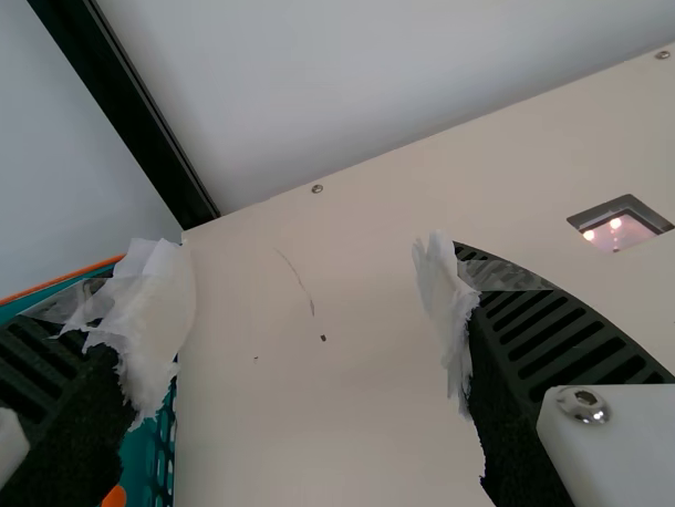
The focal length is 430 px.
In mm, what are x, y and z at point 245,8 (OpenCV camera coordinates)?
(-91, -242, 421)

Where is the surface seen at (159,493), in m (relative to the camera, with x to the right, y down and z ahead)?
(-0.115, 0.155, 0.280)

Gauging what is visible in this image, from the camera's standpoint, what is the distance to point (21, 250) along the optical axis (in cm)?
52.4

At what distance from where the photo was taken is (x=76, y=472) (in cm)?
8.0

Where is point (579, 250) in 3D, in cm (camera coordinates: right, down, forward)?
(19.3, -0.2, 34.1)

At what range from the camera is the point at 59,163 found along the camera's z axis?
0.47 meters

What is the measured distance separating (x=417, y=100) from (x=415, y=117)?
0.02 metres

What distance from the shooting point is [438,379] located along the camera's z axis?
299mm

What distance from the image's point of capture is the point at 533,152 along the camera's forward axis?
1.418 feet

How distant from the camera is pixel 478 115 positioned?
0.54 m

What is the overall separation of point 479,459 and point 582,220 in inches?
8.60

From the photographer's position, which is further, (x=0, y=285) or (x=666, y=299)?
(x=0, y=285)

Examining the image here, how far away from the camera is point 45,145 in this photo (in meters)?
0.46

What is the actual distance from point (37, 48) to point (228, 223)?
0.782ft

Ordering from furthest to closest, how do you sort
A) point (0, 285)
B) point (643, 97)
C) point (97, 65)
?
1. point (0, 285)
2. point (643, 97)
3. point (97, 65)

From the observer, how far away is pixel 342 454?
0.28 meters

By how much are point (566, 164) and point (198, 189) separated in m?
0.39

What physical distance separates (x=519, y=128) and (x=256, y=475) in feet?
1.37

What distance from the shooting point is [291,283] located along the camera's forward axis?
39.4cm

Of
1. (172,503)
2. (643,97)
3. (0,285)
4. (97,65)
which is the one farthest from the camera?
(0,285)

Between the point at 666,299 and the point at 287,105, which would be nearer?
the point at 666,299

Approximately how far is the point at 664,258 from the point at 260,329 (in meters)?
0.32

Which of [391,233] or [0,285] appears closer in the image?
[391,233]
